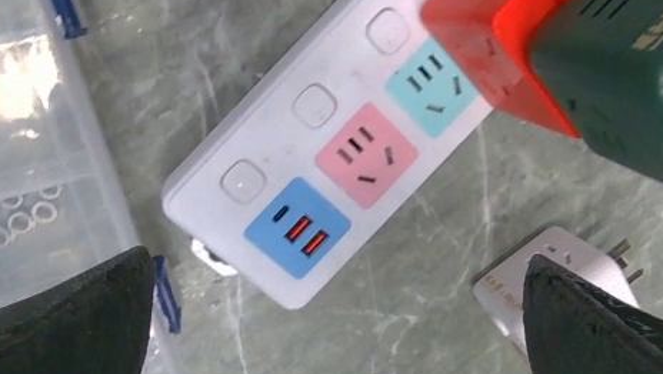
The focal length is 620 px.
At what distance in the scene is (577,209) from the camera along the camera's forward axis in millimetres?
330

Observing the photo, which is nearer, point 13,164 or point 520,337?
point 13,164

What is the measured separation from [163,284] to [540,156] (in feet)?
0.641

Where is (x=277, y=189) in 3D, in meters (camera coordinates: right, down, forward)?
(-0.021, 0.001, 0.255)

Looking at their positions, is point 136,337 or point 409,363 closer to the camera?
point 136,337

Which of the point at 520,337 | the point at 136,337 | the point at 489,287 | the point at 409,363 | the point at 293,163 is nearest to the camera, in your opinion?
the point at 136,337

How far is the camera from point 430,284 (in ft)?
1.055

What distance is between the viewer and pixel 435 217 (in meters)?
0.311

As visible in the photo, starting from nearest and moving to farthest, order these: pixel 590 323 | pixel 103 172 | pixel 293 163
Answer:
pixel 590 323, pixel 103 172, pixel 293 163

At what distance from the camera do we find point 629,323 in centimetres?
9.6

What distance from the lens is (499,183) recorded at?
31.4 cm

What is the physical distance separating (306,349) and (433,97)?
0.471 feet

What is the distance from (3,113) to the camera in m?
0.238

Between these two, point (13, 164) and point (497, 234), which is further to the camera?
point (497, 234)

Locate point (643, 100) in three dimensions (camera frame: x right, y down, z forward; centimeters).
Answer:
(7.9, -2.2, 15.2)

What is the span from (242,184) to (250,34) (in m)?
0.066

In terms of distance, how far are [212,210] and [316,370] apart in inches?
4.61

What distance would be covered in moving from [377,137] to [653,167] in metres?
0.113

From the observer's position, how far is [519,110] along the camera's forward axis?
23.2 centimetres

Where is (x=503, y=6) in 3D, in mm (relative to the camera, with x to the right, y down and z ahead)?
(56, -58, 195)

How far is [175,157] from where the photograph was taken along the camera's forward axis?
27.4 centimetres

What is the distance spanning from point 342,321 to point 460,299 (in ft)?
0.216

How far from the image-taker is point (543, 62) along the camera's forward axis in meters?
0.187
